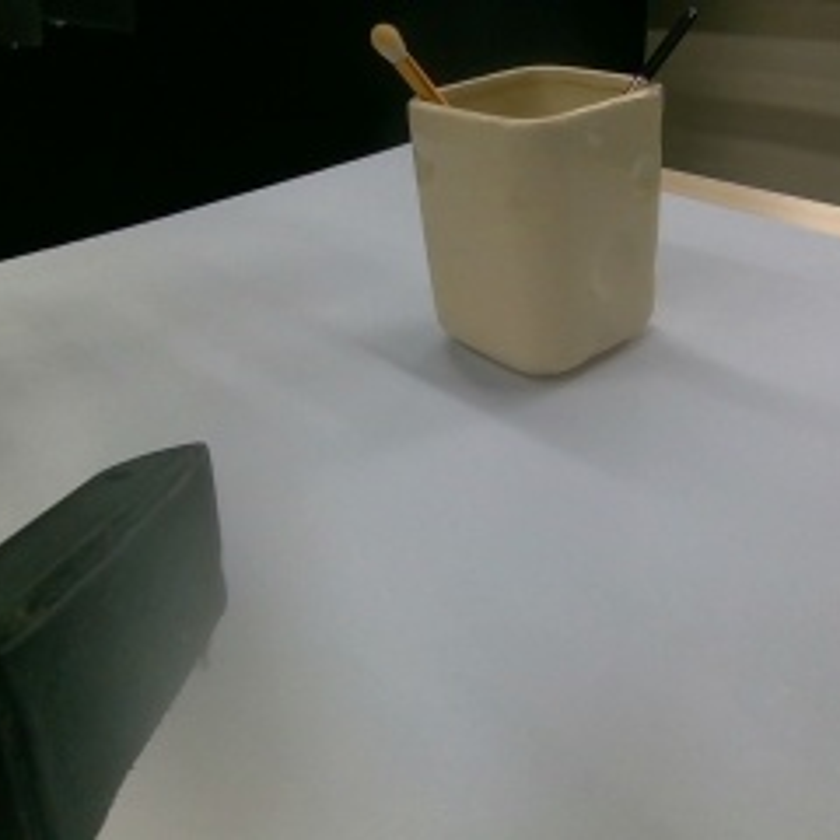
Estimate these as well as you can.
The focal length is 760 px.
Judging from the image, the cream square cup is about 13.8 centimetres long.
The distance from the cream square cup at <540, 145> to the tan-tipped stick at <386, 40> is 7.8 centimetres.
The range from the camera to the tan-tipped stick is 28.7 centimetres.
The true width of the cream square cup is 9.8 centimetres.
